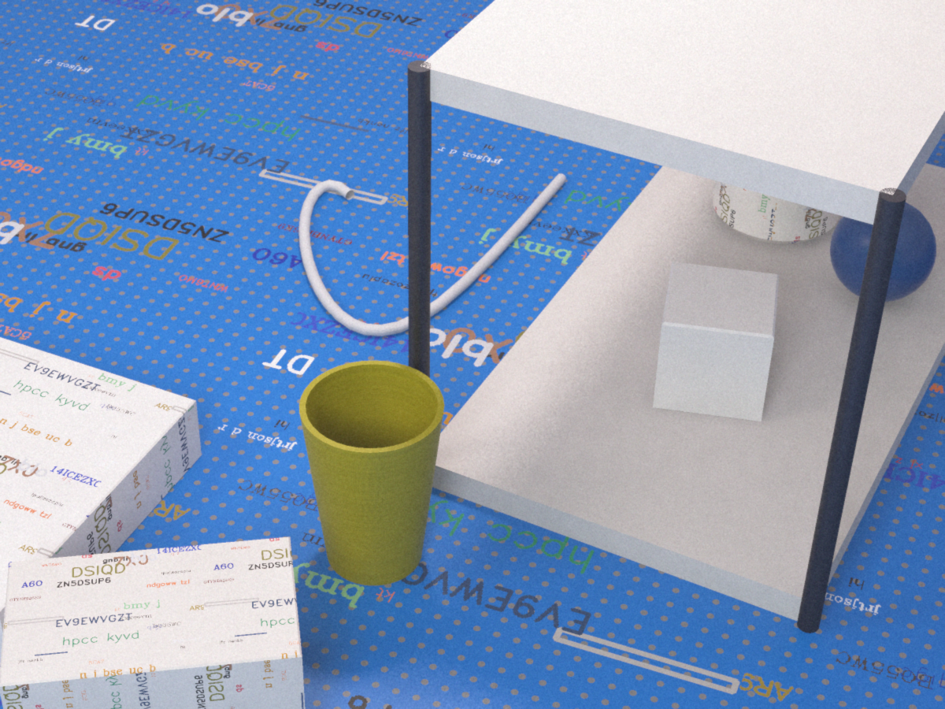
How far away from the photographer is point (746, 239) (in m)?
1.062

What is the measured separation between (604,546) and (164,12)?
2.097 feet

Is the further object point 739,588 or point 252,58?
point 252,58

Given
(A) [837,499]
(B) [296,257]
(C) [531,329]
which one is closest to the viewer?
(A) [837,499]

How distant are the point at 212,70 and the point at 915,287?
0.529 m

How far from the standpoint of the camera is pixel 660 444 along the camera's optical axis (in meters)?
0.911

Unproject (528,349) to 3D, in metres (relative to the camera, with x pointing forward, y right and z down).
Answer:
(0.972, 0.031, -0.003)

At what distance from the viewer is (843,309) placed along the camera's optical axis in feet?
3.305

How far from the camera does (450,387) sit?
96.9cm

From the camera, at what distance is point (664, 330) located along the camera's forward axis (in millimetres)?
901

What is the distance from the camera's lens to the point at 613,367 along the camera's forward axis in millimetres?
961

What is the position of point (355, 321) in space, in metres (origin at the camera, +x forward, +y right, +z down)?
(1.004, -0.067, -0.019)

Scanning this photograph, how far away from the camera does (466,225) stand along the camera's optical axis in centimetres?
109.6

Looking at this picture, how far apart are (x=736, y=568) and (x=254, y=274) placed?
36.3cm

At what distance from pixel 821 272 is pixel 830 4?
0.253 metres

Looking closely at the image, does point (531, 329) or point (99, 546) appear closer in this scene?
point (99, 546)

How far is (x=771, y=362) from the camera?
96.7 centimetres
